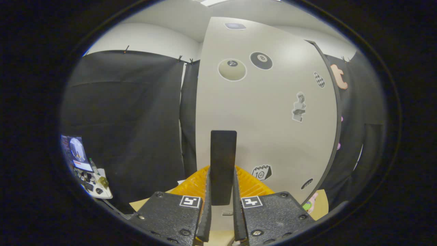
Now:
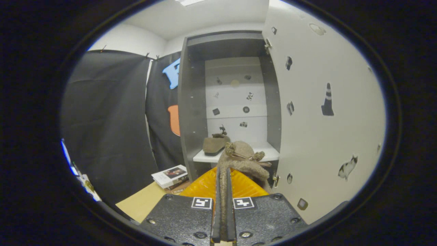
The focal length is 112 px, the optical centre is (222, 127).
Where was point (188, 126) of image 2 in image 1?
hidden
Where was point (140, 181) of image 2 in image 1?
[163, 182]
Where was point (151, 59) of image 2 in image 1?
[184, 62]
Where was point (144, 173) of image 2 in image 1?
[170, 175]
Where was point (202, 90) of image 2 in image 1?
hidden
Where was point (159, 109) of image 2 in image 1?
[192, 115]
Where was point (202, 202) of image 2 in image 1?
on the gripper
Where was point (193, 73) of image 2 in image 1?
hidden
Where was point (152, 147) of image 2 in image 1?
[183, 151]
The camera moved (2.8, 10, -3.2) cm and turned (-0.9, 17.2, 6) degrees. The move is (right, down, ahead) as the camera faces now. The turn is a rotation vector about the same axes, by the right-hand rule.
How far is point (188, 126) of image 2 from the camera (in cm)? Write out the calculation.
In image 1: hidden, so can't triangulate
Estimated depth ≈ 42.9 cm
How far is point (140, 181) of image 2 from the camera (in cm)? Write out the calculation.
In image 1: (163, 182)
Lens distortion: too large to triangulate
Estimated depth ≈ 73.0 cm
